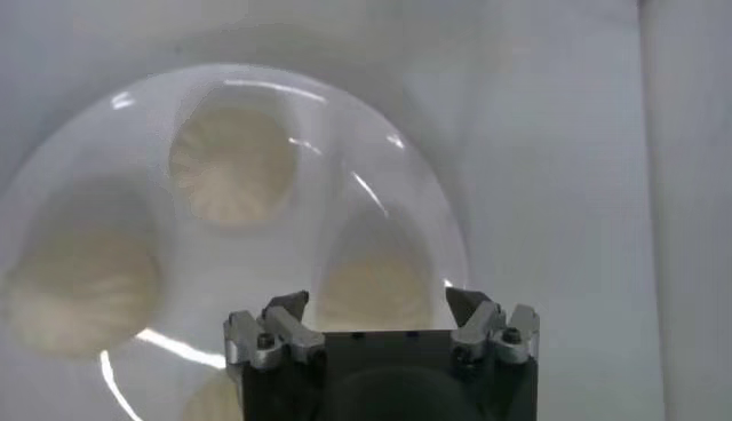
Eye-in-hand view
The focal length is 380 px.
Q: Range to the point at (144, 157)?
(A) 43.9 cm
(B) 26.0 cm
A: B
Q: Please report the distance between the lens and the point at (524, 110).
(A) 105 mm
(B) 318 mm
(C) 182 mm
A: B
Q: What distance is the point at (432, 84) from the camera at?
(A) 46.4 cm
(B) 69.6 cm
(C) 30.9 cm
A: C
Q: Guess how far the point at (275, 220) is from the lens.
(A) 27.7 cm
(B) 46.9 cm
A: A
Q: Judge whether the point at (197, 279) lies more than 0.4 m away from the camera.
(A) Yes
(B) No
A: B
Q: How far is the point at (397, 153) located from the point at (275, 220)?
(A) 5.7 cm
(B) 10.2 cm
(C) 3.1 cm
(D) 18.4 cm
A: B
